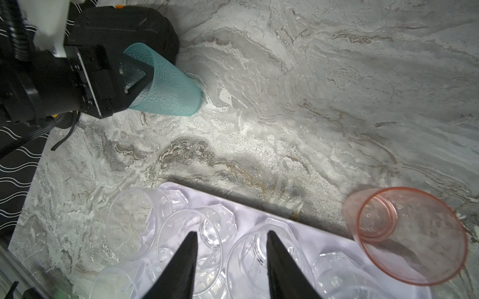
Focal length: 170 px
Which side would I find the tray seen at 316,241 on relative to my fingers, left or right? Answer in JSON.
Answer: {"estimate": "right"}
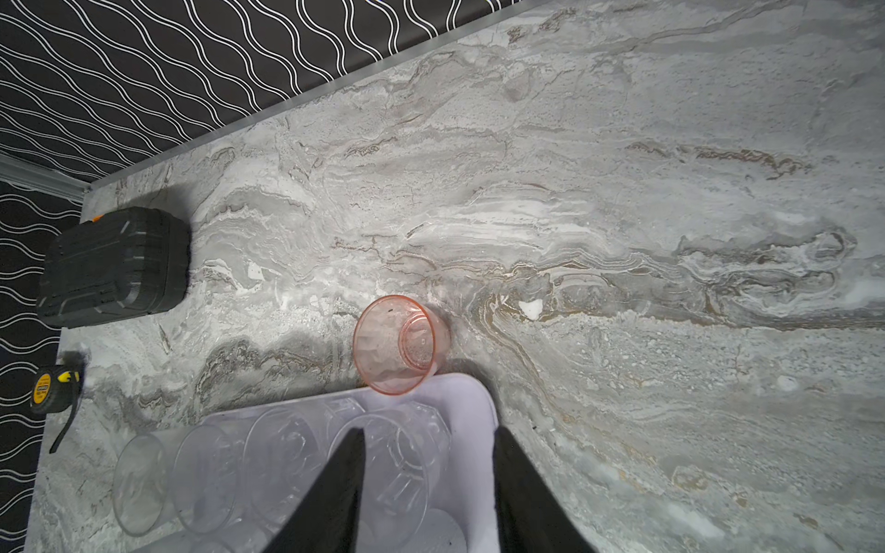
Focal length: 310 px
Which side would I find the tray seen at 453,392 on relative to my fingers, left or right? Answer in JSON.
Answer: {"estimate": "right"}
